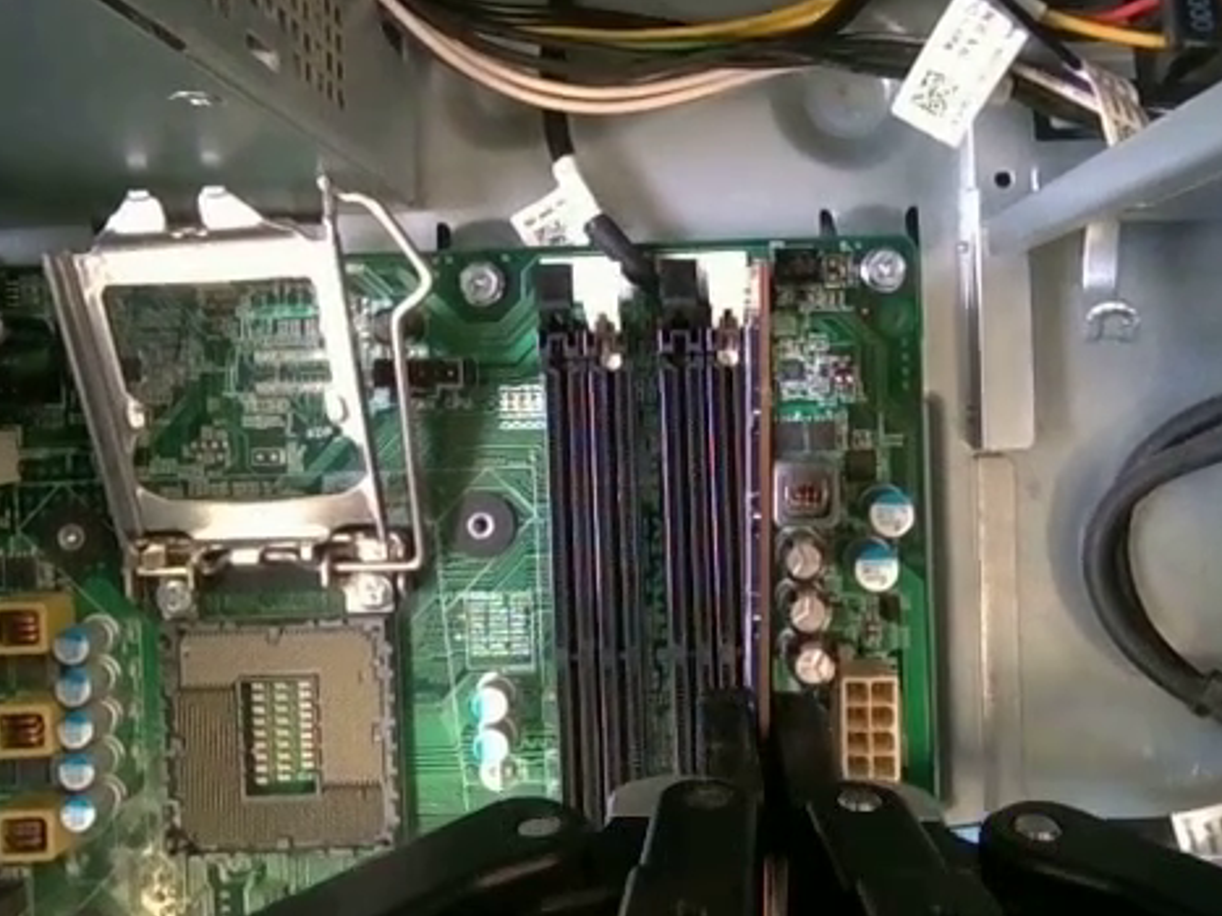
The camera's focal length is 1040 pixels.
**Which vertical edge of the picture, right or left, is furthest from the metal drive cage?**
Left

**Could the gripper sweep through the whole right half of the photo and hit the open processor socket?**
No

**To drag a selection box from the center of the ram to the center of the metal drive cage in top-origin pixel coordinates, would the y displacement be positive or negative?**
Negative

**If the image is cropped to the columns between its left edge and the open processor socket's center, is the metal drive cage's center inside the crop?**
No

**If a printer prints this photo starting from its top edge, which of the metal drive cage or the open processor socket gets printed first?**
The metal drive cage

